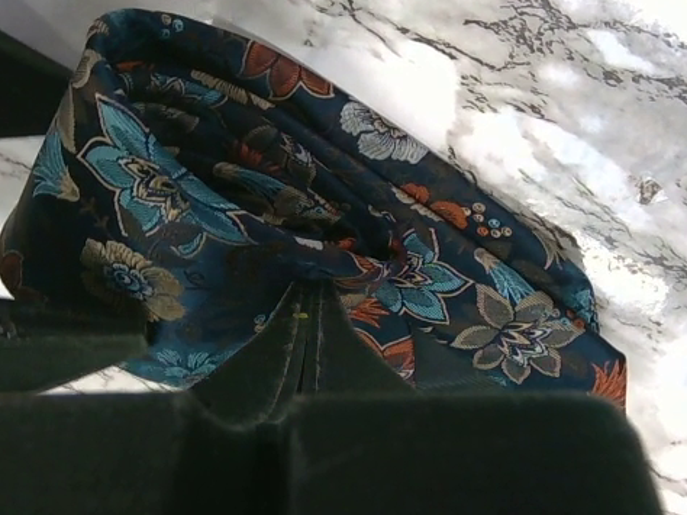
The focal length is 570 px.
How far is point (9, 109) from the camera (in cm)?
15.8
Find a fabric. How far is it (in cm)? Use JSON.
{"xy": [254, 195], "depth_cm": 14.7}
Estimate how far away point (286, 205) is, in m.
0.15
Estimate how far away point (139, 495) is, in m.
0.03
